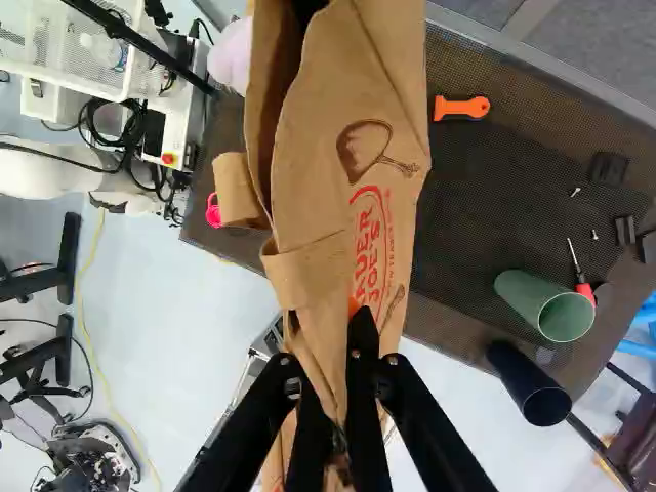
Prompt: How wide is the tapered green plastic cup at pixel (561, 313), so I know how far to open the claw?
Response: 83 millimetres, roughly.

